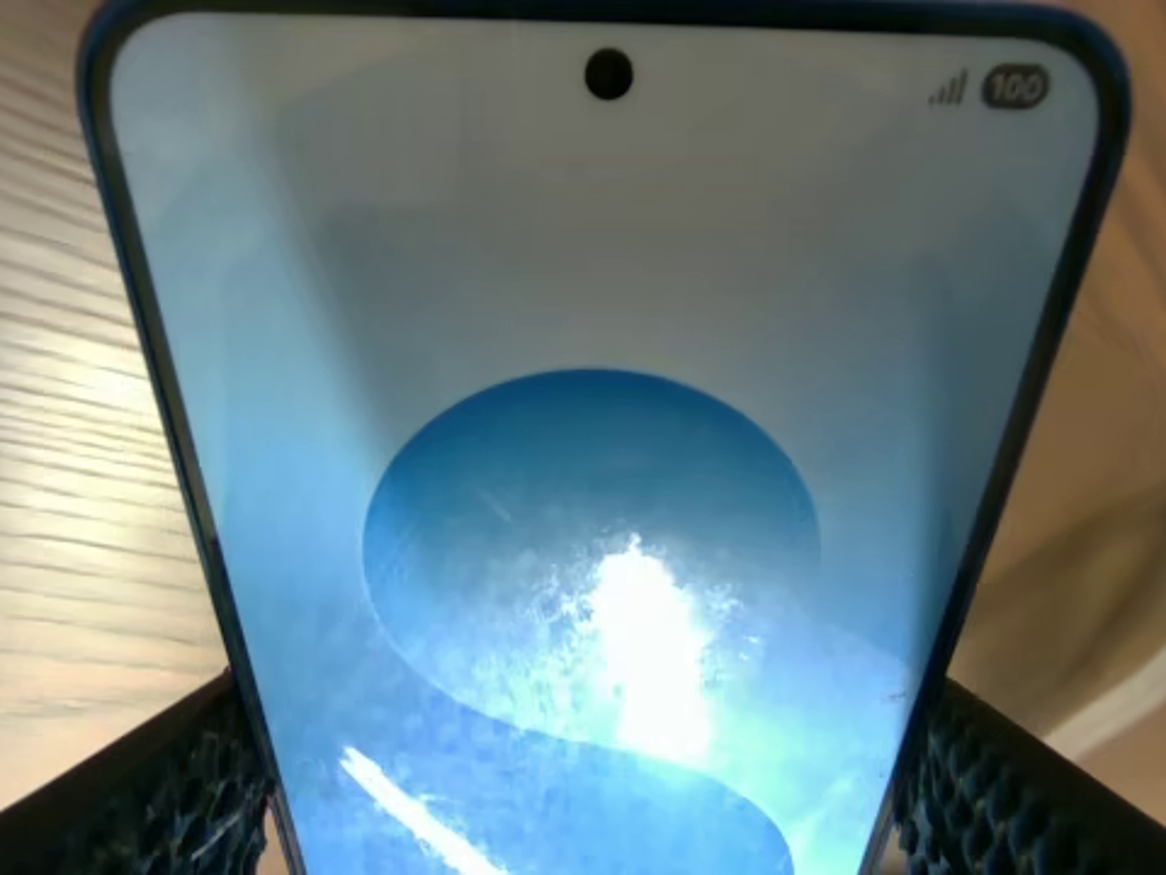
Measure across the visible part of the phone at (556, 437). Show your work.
Physical size ≈ 7.8 cm
Edges: (171, 437), (1023, 437)
Apparent size = 1023 - 171 = 852 px
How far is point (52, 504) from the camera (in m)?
0.146
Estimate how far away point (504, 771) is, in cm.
9.0
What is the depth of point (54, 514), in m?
0.147
